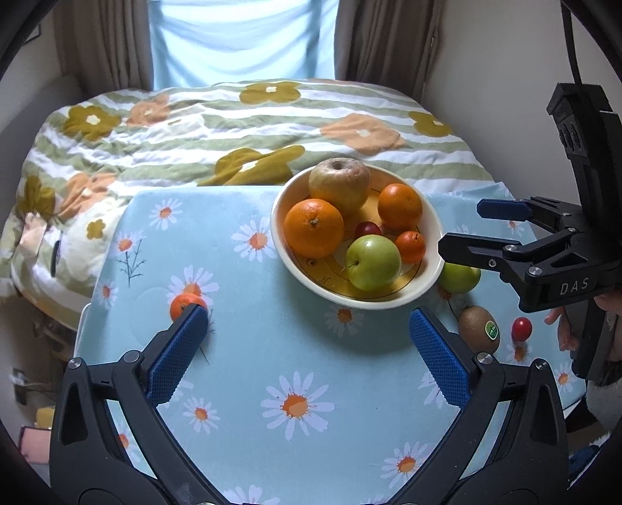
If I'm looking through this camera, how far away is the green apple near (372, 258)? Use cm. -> I'd estimate 20.3 cm.
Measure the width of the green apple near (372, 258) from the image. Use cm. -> Something like 5.1 cm.
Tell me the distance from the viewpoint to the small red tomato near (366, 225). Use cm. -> It's 25.5 cm away.
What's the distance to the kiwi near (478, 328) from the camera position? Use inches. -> I'd say 7.4 in.
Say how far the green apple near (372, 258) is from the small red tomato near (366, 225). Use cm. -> Just about 6.1 cm.
